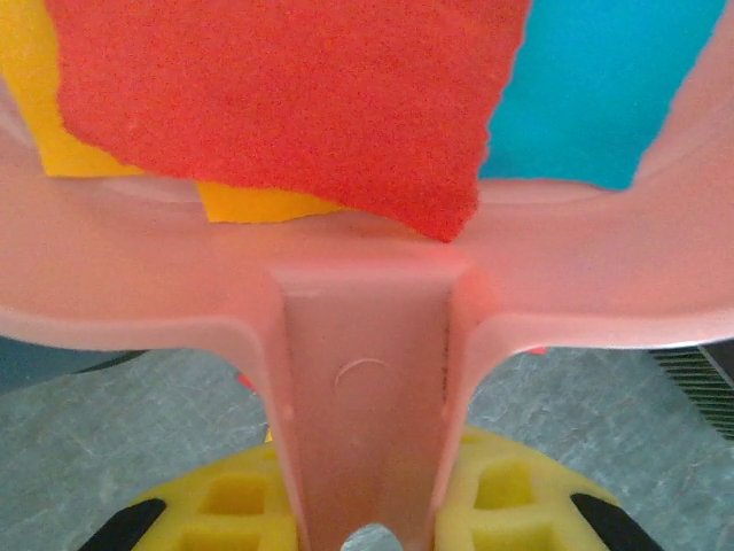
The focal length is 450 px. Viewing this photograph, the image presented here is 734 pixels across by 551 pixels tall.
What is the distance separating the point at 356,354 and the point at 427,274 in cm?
1.6

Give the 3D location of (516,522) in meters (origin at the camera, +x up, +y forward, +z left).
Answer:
(-0.033, 0.060, -0.021)

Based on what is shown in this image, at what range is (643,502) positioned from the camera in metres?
0.402

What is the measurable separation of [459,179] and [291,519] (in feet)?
0.177

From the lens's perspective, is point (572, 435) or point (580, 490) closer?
point (580, 490)

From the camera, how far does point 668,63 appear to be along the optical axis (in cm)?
6.4

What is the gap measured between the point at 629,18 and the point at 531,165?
0.90 inches

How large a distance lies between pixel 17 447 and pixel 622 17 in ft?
1.384

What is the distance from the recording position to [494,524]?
60 mm

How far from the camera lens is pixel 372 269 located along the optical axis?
6.1cm

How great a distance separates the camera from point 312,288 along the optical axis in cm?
6.1

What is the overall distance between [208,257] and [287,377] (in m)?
0.020

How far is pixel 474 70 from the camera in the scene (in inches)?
2.48

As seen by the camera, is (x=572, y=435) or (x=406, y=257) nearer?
(x=406, y=257)

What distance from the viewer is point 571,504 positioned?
6.2cm

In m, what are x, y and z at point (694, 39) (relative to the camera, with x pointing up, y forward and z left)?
(0.033, 0.063, -0.047)

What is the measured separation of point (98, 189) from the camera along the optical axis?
0.073m

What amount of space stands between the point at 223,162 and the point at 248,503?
2.12 inches

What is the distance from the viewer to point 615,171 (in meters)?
0.071

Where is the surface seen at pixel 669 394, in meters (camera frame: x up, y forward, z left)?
(-0.108, 0.411, -0.283)

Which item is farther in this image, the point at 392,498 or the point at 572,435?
the point at 572,435
